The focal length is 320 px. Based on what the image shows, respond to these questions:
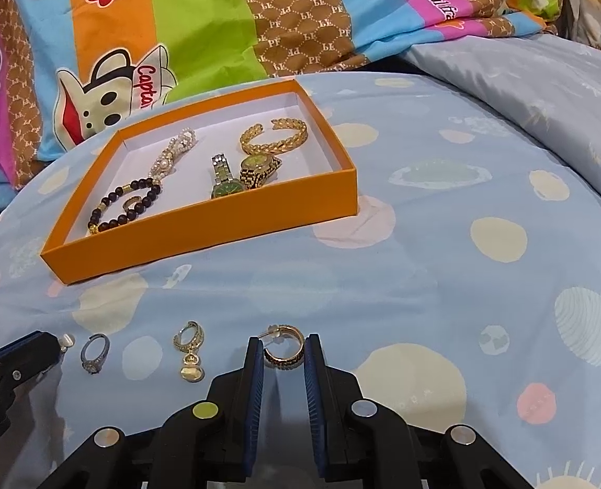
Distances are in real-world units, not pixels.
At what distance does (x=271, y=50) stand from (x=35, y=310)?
1.400 ft

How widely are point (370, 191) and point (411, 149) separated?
6.6cm

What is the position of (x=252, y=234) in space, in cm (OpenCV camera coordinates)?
(-2.7, -0.6, 18.4)

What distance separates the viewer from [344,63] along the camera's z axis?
1.330ft

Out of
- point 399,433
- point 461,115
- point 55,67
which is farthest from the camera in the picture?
point 55,67

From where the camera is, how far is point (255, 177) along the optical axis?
0.711 ft

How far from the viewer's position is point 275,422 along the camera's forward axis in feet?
0.359

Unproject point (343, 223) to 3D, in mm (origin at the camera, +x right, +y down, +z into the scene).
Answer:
(24, -12, 184)

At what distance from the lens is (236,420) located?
0.071 metres

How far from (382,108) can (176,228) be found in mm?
238

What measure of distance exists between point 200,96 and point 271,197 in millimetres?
312

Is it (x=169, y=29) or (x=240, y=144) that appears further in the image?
(x=169, y=29)

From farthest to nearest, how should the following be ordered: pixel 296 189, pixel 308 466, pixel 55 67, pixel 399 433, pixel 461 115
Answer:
pixel 55 67 > pixel 461 115 > pixel 296 189 > pixel 308 466 > pixel 399 433

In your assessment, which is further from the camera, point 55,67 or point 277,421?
point 55,67

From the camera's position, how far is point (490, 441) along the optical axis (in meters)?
0.089

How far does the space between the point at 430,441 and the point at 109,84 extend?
0.543 metres

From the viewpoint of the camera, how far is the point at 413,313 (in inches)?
5.32

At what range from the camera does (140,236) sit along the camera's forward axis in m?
0.169

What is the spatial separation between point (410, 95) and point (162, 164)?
270mm

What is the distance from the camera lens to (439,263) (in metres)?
0.153

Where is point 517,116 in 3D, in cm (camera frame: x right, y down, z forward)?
(20.9, -12.6, 24.3)

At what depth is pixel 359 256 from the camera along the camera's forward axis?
0.164 meters

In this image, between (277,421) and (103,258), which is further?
(103,258)
